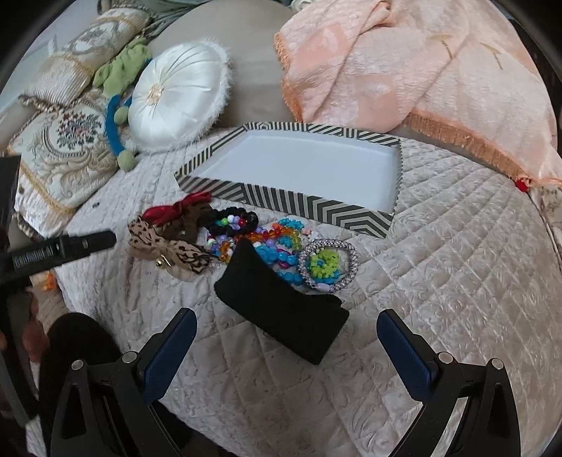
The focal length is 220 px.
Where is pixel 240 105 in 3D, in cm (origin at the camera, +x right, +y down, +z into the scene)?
(-12.8, -43.4, 53.9)

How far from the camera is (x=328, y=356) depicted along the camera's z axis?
15.0 cm

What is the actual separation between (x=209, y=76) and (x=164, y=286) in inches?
20.47

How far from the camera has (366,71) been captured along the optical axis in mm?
333

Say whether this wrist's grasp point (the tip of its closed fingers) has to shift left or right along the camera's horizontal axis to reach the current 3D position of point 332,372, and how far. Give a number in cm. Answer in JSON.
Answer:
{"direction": "right", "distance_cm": 3.6}

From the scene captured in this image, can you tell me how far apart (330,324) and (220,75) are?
0.61 m

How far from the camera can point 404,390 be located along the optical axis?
0.396 feet

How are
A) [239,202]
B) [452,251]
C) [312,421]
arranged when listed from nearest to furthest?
[312,421] → [452,251] → [239,202]

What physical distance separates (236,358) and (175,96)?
600 mm

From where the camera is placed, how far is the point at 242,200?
0.929 feet

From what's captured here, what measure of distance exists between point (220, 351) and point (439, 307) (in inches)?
7.93

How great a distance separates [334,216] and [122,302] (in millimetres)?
278

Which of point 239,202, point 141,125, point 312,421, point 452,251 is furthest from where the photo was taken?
point 141,125

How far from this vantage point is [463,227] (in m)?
0.22

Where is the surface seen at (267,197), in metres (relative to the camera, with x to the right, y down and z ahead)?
(-0.019, -0.063, 0.255)

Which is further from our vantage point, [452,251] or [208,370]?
[452,251]

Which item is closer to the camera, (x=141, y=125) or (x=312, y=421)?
(x=312, y=421)

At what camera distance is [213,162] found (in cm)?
38.0

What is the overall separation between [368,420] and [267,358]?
9.6cm

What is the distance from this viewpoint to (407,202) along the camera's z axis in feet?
0.85

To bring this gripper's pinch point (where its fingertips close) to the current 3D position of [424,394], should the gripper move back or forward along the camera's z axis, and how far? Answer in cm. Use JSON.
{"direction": "back", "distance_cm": 7.5}

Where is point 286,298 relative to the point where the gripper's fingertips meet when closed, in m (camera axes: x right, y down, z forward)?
(0.002, -0.002, 0.024)

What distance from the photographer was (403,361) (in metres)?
0.07

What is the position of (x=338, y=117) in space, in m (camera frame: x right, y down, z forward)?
(0.131, -0.311, 0.433)

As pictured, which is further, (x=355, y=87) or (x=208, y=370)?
(x=355, y=87)

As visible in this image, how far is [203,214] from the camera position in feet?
0.82

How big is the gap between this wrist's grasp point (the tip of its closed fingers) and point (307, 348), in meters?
0.04
